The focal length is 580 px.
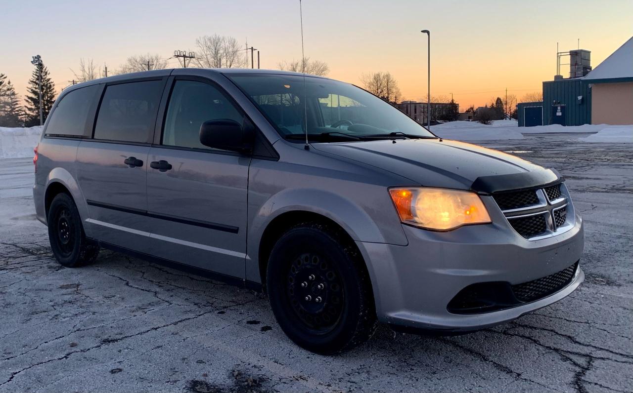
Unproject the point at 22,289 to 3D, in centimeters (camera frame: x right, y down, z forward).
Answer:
(-249, 79, 491)

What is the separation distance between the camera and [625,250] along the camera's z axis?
5703 millimetres

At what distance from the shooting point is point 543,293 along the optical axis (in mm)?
3281

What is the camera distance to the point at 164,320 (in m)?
4.06

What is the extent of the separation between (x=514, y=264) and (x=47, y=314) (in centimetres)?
327

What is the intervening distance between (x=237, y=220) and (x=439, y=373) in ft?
5.18

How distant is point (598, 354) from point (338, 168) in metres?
1.84

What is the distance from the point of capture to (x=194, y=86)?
172 inches

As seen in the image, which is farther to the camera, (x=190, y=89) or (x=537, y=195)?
(x=190, y=89)

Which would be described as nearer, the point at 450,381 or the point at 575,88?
the point at 450,381

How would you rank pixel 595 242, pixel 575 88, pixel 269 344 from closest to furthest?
pixel 269 344
pixel 595 242
pixel 575 88

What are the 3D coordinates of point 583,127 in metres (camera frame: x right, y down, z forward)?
(21.20, -5.48, 45.97)

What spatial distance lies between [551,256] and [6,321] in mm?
3651

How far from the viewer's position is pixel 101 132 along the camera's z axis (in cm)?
514

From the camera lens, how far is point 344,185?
3.23 metres

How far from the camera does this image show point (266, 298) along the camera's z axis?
4.53 metres

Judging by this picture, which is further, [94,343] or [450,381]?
[94,343]

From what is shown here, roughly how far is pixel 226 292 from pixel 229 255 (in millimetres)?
916

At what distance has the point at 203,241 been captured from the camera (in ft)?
13.3

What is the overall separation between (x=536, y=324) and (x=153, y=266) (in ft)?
11.7

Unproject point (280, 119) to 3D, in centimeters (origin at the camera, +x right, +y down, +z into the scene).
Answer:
(-24, -52, 390)

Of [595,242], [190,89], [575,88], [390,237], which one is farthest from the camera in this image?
[575,88]

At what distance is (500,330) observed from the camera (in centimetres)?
373
